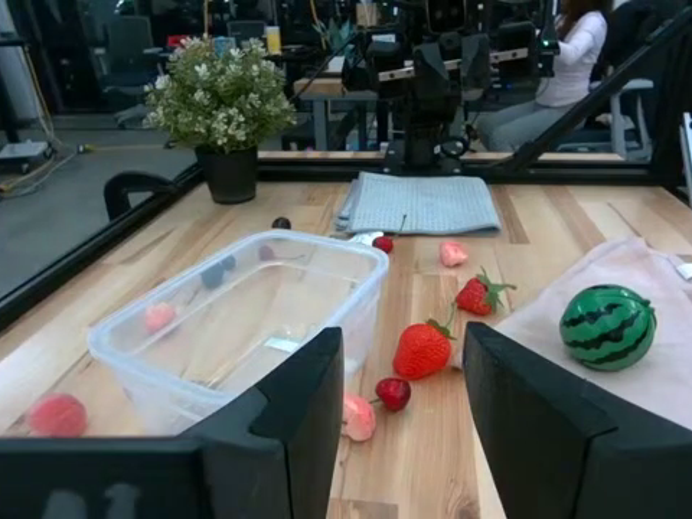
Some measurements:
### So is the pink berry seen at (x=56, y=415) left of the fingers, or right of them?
I'd say left.

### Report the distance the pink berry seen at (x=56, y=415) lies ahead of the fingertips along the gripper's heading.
Something like 14.1 cm.

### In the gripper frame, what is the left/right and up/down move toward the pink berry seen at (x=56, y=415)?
Shift 19.8 cm left and 13.2 cm down.

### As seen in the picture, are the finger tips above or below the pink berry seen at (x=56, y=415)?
The finger tips appear above the pink berry seen at (x=56, y=415) in the picture.

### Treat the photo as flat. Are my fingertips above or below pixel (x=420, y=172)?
The fingertips appear below pixel (x=420, y=172) in the photo.

